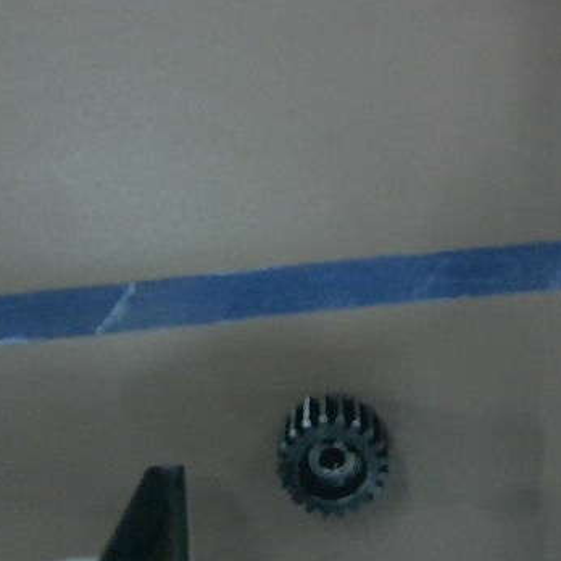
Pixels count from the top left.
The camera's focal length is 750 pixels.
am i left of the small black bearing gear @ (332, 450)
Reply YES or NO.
NO.
